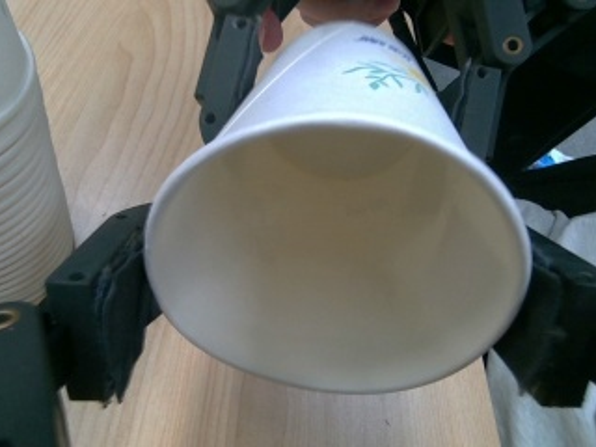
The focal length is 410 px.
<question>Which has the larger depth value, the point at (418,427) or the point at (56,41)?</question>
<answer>the point at (56,41)</answer>
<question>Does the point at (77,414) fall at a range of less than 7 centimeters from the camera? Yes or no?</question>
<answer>no</answer>
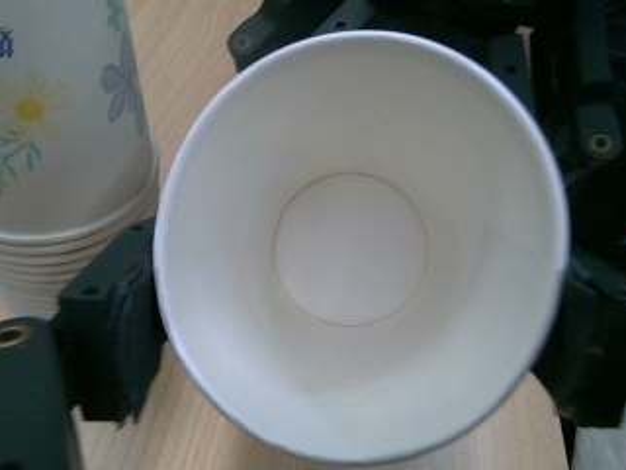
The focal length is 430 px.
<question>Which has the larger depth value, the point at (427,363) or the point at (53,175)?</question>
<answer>the point at (53,175)</answer>
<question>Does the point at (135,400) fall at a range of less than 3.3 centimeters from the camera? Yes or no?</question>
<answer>no</answer>
